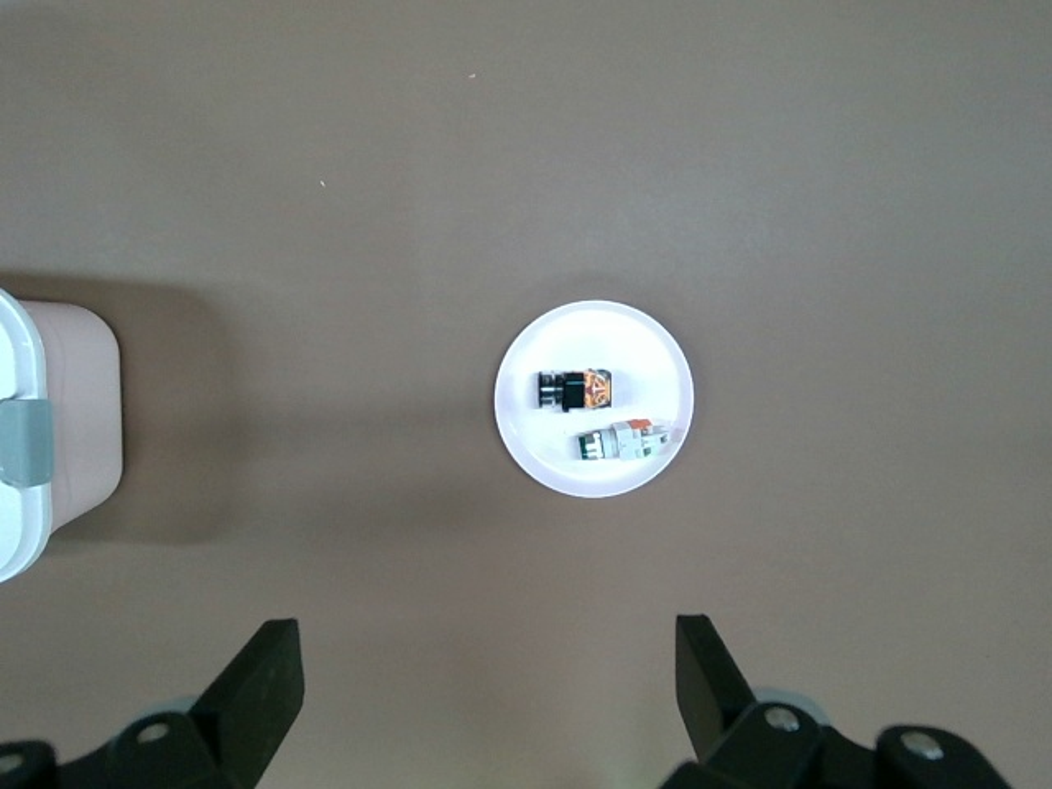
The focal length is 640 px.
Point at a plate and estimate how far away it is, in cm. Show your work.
Location: (600, 336)
Edge pixels: (495, 399), (692, 399)
Span in the image = 692 - 495 = 197 px
True span ≈ 18.5 cm
Depth = focal length × true span / span in the image = 640 × 18.5 / 197 = 60.1 cm
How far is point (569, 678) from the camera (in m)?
0.646
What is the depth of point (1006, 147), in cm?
57.1
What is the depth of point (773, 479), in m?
0.616
